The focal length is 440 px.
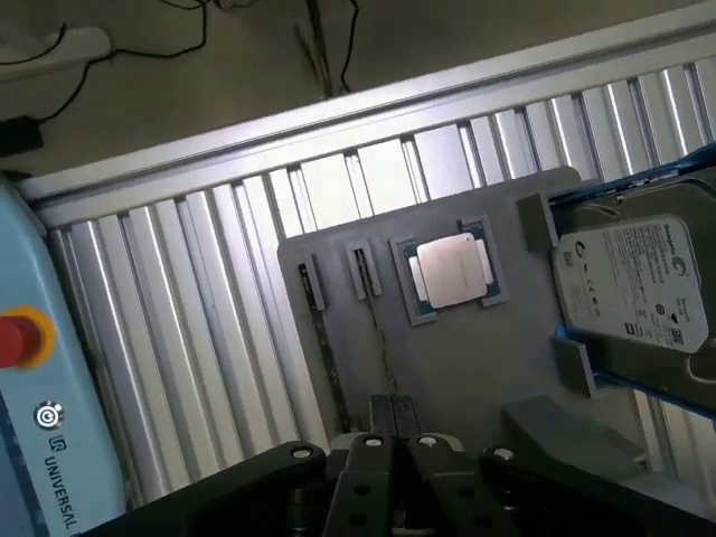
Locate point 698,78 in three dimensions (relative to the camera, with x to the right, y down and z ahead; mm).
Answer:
(235, -134, 300)

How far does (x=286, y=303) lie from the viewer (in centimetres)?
29.8

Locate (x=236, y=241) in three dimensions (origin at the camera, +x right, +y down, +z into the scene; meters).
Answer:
(-0.082, -0.022, 0.299)

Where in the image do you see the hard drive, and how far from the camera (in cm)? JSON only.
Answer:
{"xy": [638, 285], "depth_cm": 20.5}

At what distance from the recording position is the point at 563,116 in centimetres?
29.9

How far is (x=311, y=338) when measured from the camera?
29.3 centimetres

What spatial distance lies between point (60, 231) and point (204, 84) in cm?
101.8

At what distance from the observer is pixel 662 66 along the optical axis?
0.980 feet

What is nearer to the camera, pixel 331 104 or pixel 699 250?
pixel 699 250

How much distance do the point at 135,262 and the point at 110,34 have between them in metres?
1.203

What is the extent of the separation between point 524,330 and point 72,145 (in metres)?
1.305

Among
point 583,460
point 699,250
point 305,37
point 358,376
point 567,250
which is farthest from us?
point 305,37

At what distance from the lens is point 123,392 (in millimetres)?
298

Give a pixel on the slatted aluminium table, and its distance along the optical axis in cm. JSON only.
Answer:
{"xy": [190, 335], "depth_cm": 30.0}

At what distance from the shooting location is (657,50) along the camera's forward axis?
29.8 centimetres

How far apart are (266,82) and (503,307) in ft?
3.543

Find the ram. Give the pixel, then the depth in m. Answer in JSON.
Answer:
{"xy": [326, 359], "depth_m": 0.292}

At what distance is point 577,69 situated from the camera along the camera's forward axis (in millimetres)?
299

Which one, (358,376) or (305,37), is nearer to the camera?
(358,376)

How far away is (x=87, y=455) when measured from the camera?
10.37 inches

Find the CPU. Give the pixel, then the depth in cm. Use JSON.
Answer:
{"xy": [452, 272], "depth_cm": 27.7}
